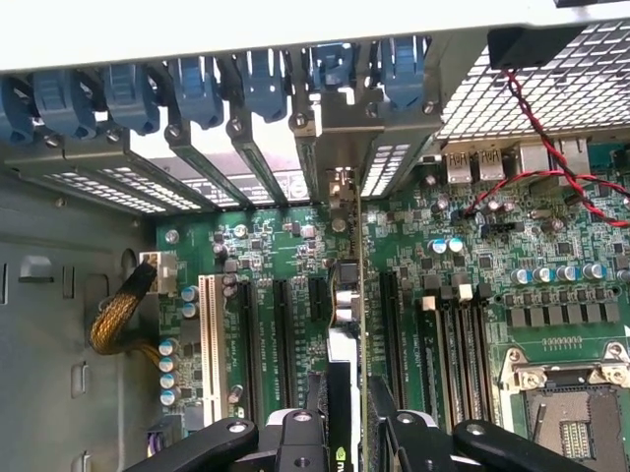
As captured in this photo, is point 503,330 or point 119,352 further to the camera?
point 503,330

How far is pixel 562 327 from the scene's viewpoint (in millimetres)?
218

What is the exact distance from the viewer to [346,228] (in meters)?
0.230

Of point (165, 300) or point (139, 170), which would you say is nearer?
point (139, 170)

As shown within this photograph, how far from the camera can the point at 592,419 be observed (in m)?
0.211

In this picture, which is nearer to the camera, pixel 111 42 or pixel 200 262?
pixel 111 42

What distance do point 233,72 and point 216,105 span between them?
0.039 ft

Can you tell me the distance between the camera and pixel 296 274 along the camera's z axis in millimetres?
228

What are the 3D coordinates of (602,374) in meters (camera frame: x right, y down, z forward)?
(0.160, 0.074, 0.212)

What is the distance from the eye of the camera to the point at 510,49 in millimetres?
96

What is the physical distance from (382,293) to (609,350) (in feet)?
0.430

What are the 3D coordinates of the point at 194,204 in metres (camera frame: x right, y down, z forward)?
(-0.065, -0.020, 0.210)

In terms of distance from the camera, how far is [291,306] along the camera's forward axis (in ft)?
0.740

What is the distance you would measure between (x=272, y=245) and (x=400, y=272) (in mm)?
77

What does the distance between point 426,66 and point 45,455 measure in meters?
0.195

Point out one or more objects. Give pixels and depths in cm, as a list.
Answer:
- gpu [345,296]: 16.9 cm

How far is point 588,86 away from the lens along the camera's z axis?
148 millimetres

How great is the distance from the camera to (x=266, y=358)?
22.3 cm
